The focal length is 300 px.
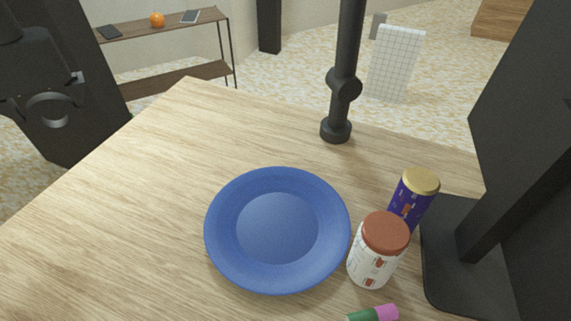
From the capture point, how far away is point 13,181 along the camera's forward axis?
5.204 ft

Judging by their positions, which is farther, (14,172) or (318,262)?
(14,172)

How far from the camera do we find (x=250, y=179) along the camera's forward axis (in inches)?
22.75

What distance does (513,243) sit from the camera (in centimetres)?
39.3

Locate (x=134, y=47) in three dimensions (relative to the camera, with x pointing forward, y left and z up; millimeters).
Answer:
(2237, 1117, 835)

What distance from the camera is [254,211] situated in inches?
21.34

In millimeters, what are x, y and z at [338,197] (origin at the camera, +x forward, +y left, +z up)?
(546, -95, -66)

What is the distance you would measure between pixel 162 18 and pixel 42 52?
1201 millimetres

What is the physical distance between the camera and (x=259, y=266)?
1.543ft

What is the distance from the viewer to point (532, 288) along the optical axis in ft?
1.135

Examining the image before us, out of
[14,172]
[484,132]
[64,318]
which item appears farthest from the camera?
[14,172]

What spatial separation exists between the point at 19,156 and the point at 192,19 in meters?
1.257

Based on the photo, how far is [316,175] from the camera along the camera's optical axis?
1.992ft

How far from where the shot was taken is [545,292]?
32.5cm

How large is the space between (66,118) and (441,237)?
0.621 m

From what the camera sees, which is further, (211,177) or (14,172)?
(14,172)

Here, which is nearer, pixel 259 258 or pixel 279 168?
pixel 259 258

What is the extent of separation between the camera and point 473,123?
575 millimetres

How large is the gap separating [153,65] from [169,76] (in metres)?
0.823

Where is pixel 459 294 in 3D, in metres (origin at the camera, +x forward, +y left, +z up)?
(0.442, -0.254, -0.196)

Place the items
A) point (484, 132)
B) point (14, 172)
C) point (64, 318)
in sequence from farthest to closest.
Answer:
point (14, 172)
point (484, 132)
point (64, 318)

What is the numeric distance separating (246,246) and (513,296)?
40.4 cm

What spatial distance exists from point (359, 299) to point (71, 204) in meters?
0.525
